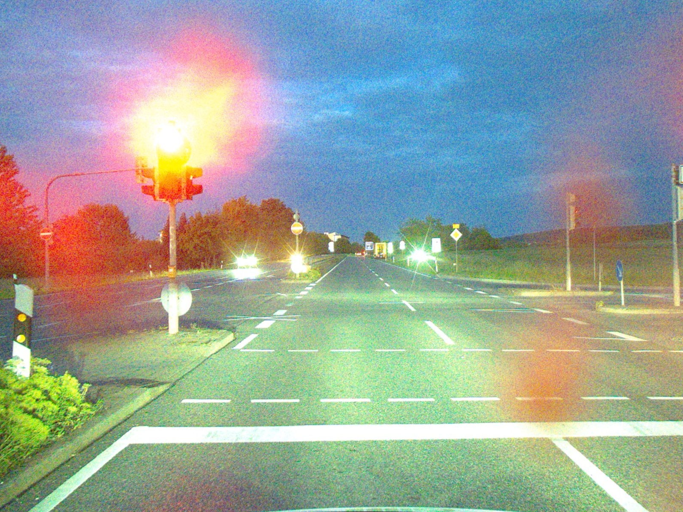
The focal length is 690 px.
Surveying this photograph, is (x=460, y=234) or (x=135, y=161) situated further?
(x=460, y=234)

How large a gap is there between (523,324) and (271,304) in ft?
28.1

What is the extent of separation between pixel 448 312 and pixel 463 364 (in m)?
8.75

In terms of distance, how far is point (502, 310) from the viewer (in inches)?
739

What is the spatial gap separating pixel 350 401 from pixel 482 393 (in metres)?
1.49

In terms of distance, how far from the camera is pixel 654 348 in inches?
442

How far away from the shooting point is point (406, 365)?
9447 millimetres

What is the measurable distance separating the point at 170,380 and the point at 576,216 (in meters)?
21.7

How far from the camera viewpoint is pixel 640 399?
722 cm

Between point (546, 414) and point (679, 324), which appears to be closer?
point (546, 414)

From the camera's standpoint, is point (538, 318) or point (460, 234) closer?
point (538, 318)

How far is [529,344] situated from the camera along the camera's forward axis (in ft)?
38.4

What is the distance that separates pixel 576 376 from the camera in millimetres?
8568

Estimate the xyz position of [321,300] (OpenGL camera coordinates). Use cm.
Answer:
(-67, -140, -2304)

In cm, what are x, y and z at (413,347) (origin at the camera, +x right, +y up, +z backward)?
(119, -144, -1132)

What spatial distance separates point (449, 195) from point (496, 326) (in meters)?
32.6

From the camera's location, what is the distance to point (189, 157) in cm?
1200

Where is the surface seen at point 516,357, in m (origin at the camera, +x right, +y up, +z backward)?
(2.63, -1.45, -10.27)

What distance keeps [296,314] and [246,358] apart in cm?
735

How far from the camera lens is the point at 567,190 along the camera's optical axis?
26.6m

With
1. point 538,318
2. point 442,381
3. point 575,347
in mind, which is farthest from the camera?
point 538,318

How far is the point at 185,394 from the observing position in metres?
7.58

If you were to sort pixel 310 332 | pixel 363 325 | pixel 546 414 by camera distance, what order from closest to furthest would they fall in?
pixel 546 414 → pixel 310 332 → pixel 363 325
